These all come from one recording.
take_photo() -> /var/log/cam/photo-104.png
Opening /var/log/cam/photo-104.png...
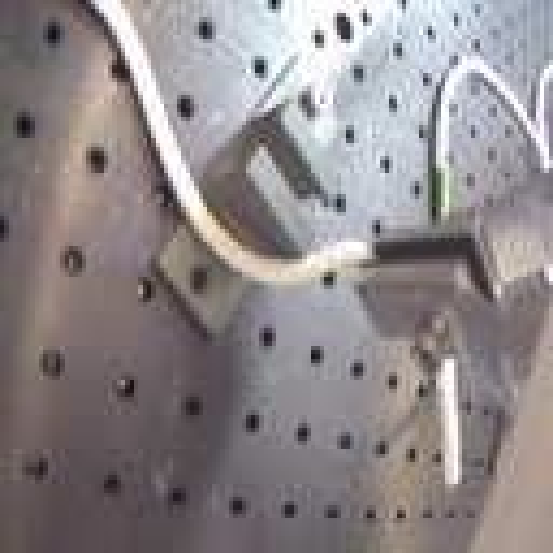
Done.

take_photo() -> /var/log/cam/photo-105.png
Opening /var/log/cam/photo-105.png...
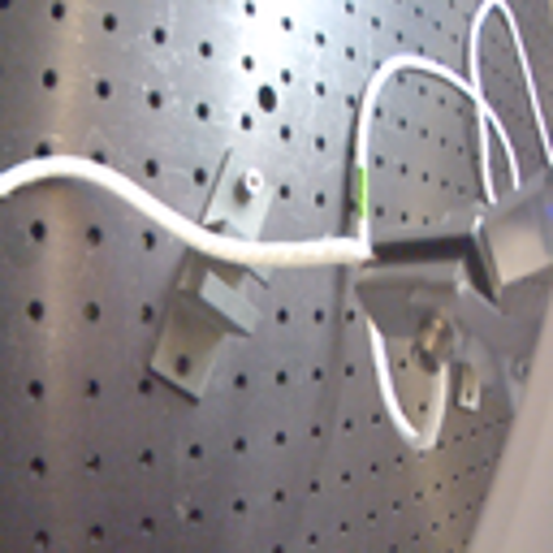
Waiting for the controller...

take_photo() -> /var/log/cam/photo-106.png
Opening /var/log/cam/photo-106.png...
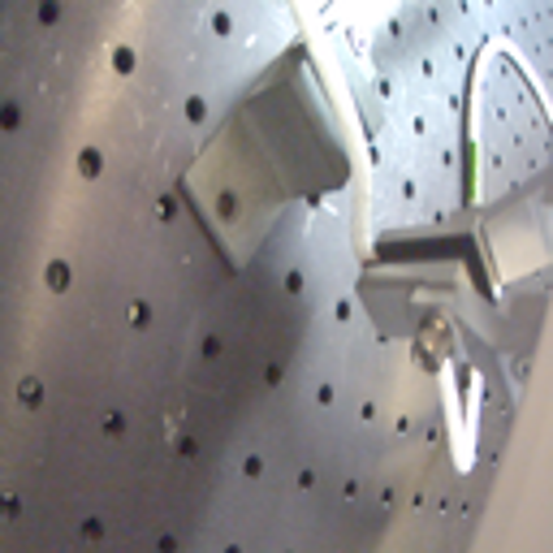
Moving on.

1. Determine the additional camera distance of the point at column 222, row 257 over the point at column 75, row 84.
2.9 cm
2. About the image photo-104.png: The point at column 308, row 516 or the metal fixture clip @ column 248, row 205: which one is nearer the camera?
the metal fixture clip @ column 248, row 205
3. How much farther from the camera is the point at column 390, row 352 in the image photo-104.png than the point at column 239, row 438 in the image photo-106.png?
6.7 cm
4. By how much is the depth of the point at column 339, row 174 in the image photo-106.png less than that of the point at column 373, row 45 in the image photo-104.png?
7.8 cm
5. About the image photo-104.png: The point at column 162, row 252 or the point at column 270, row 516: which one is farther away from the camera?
the point at column 270, row 516
